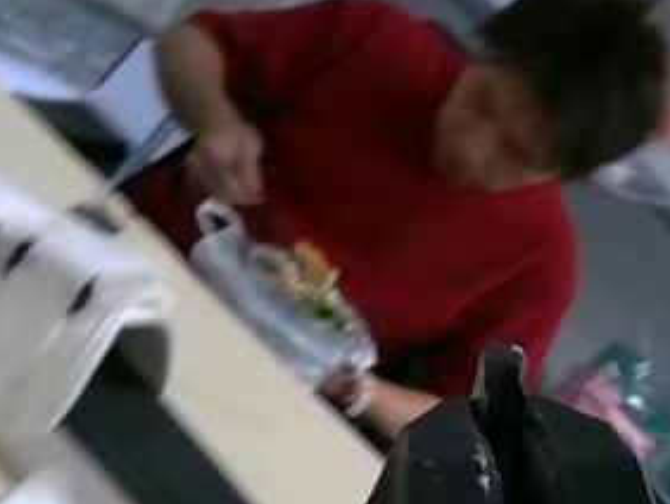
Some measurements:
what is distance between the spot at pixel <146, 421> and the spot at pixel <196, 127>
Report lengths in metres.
The estimated distance from the spot at pixel <196, 127> to the spot at pixel <146, 421> is 0.708 metres.
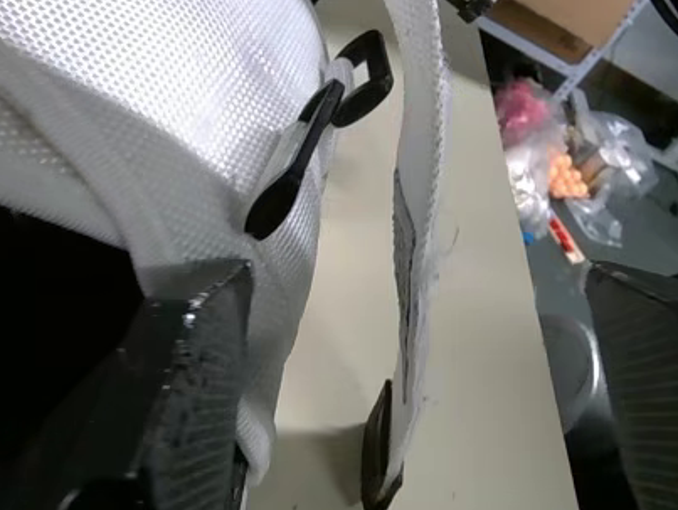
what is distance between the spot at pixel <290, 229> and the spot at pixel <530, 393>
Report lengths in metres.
The estimated distance from the spot at pixel <530, 393> to the spot at pixel <290, 229> is 0.099 metres.
